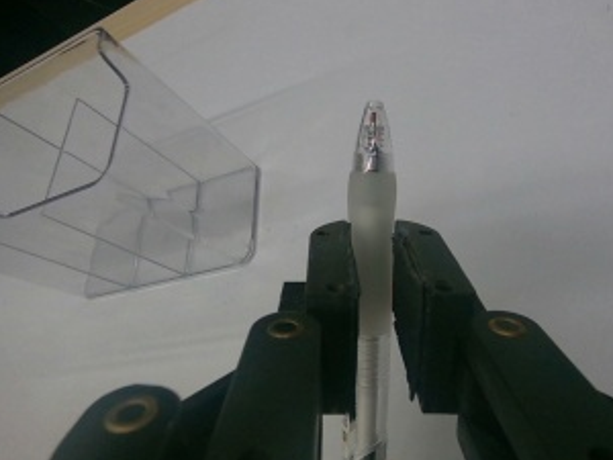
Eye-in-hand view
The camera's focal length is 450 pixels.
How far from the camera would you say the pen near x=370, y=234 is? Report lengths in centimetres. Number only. 8.9
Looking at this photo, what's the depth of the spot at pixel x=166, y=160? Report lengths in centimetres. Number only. 18.2
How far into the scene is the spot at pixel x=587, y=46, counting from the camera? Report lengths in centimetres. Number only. 17.7
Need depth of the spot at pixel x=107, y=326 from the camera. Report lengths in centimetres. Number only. 26.0
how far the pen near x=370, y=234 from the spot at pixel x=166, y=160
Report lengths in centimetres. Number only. 12.0
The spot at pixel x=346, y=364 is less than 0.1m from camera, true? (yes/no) yes
